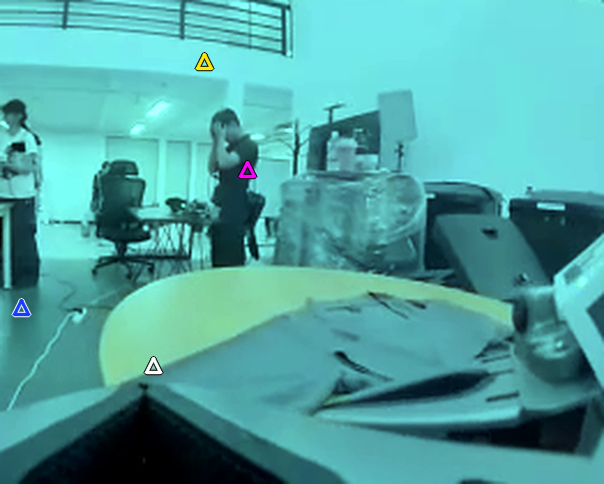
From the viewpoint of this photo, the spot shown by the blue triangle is 1.92 m away.
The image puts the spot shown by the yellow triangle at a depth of 3.92 m.
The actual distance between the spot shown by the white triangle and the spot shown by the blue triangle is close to 2.34 m.
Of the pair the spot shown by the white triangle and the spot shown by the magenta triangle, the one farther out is the spot shown by the magenta triangle.
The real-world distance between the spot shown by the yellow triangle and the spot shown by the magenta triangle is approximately 2.39 m.
